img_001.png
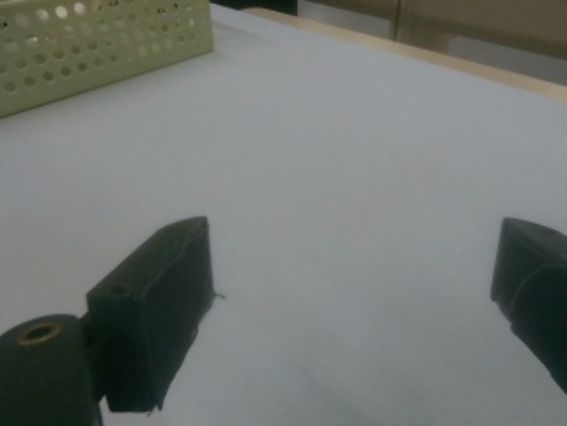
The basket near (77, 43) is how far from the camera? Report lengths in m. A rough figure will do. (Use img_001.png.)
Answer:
0.36
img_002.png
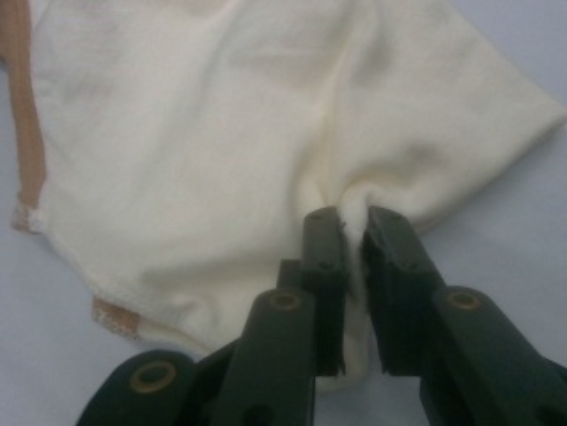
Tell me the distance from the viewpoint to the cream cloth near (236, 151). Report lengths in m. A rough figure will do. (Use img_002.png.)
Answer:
0.11
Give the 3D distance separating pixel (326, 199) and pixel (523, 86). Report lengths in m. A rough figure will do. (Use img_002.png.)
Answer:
0.06
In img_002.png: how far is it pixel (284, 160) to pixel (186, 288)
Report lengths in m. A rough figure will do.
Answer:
0.04
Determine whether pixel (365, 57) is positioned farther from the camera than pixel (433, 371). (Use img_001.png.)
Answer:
Yep.
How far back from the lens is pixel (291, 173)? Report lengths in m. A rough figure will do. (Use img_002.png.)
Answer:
0.10
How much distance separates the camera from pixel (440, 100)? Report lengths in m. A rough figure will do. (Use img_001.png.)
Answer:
0.34
